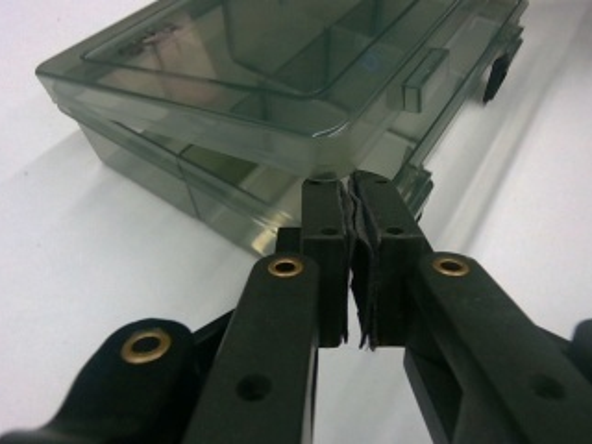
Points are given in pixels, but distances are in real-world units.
Based on this photo, what's the distance between the spot at (289, 402) and the spot at (563, 165)? Roughly is fine.
0.19 m
Tell me how far it is between the spot at (258, 289) and the spot at (13, 245). Roughly is fine.
0.14 m
quick q: the spot at (50, 193) under 0.22 m from the cam? Yes or no?
Yes
How far from the camera would you say the spot at (341, 394) is? Roughly is fine.
0.13 m
Let me know the depth of the spot at (258, 289). Roughly is fine.
0.07 m
How far away from the viewer does the spot at (289, 402) sit? Roughly is fine.
0.05 m
Along the viewing direction, how far away is the spot at (222, 289)? Roughly is fine.
0.15 m
